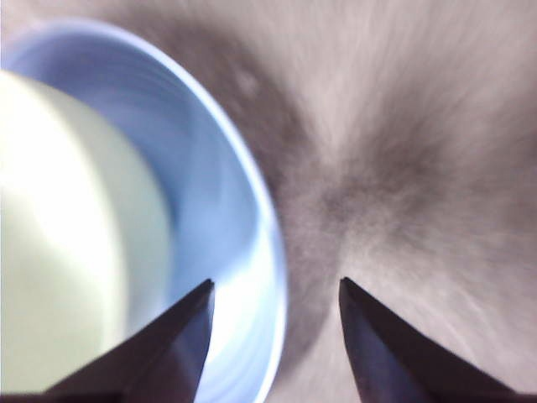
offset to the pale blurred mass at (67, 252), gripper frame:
Left by 7.8cm; up by 0.3cm; forward by 2.1cm.
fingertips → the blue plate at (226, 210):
4.2cm.
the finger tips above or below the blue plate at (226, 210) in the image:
Below.
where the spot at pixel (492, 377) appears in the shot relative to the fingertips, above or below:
Below.
